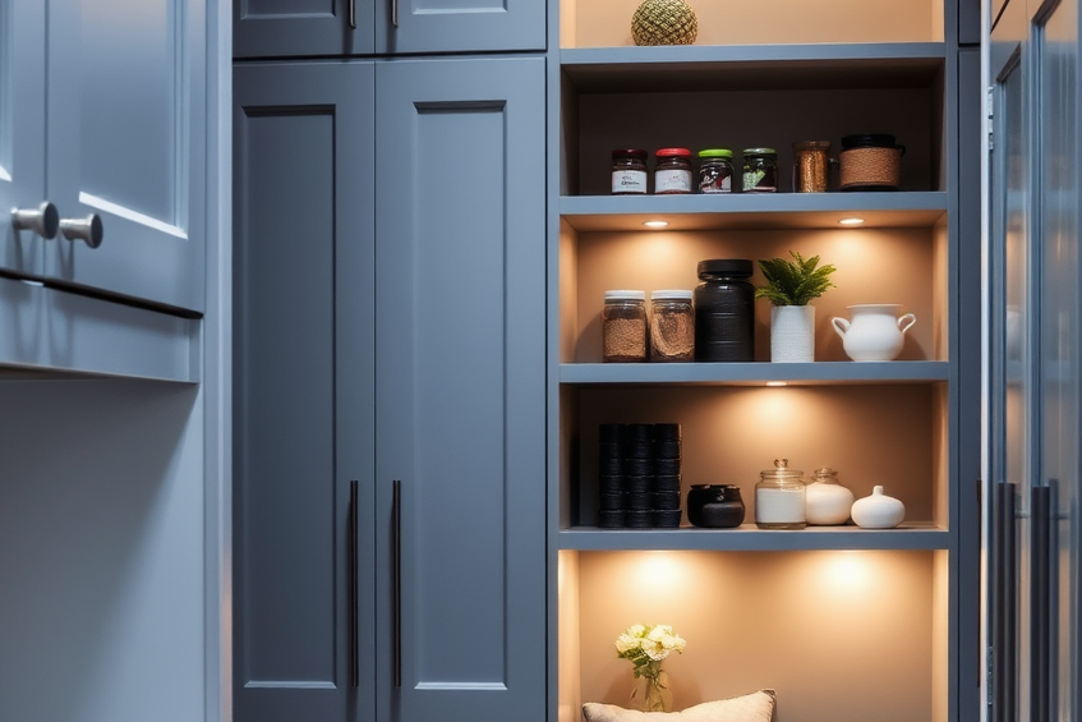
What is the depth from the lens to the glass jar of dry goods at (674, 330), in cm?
342.0
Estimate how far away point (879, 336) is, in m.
3.402
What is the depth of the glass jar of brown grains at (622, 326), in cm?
343.0
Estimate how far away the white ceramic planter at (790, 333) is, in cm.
340.8
